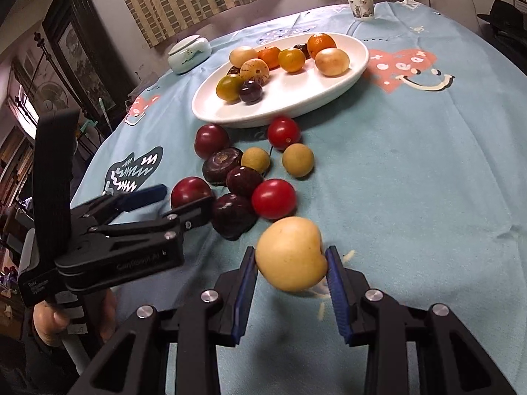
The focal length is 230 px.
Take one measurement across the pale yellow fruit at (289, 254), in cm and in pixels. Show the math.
True size ≈ 3.9 cm
Endpoints: (282, 218), (298, 292)
Apparent size = √((298 − 282)² + (292 − 218)²) = 76 px
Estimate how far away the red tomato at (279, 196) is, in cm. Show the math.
True size ≈ 3.4 cm
Endpoints: (252, 207), (295, 191)
Apparent size = √((295 − 252)² + (207 − 191)²) = 46 px
Distance = focal length × true size ÷ apparent size = 230 × 3.4 ÷ 46 = 17.0 cm
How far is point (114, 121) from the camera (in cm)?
132.0
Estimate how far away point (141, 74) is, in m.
1.264
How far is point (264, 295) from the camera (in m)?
0.141
